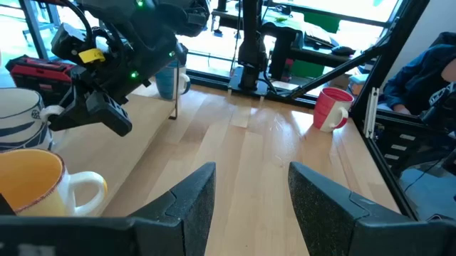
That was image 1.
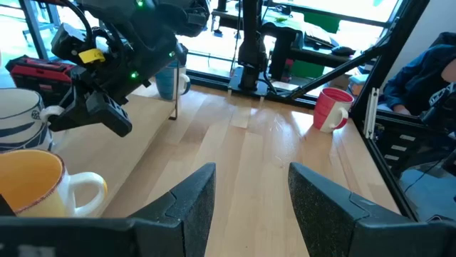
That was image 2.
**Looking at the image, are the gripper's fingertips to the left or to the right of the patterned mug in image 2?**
right

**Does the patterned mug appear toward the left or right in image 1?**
left

